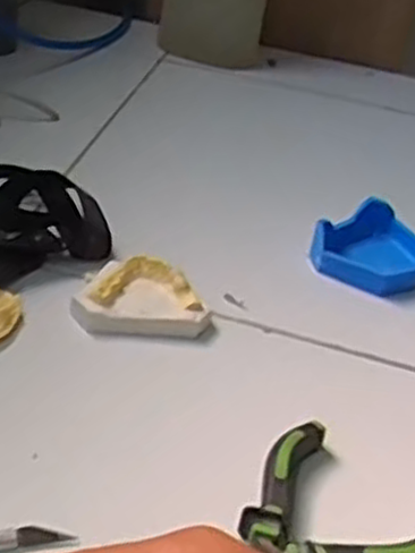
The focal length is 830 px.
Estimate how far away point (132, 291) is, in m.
0.473
